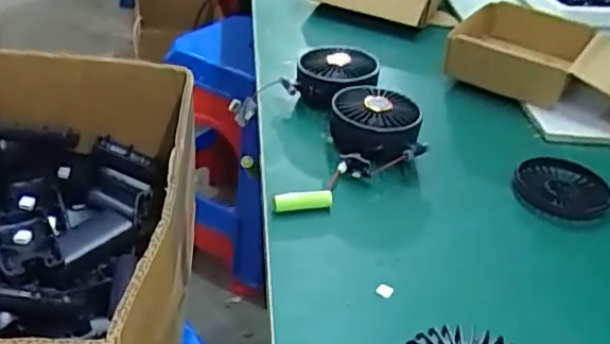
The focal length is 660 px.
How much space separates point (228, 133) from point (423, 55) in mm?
585

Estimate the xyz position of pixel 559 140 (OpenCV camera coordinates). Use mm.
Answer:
(269, -33, 702)

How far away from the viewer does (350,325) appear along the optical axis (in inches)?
18.06

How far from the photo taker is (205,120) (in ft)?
4.32

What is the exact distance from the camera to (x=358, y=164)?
1.968 ft

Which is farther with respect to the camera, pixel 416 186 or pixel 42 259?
pixel 416 186

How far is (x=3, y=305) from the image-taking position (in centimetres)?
44.4

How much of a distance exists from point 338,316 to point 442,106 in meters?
0.36

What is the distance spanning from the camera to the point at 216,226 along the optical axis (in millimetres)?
1401

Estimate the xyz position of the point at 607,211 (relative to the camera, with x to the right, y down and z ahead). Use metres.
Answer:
(0.268, 0.035, 0.587)

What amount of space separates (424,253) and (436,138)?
0.18 metres

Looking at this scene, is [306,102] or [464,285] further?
[306,102]

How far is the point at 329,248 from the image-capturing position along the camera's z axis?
0.51m

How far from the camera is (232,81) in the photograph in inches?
49.68

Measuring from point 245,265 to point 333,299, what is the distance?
98.8cm

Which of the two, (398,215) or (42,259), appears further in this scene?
(398,215)

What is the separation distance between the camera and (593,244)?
553 mm

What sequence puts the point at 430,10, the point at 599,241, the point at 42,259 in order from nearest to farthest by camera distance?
the point at 42,259, the point at 599,241, the point at 430,10

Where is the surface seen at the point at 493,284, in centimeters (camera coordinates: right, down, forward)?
(14.3, 8.5, 50.2)

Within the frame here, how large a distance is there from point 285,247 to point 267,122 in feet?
0.64

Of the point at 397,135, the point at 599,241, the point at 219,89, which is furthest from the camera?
the point at 219,89

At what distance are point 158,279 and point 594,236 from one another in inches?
14.58

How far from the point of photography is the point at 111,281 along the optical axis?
1.697 ft
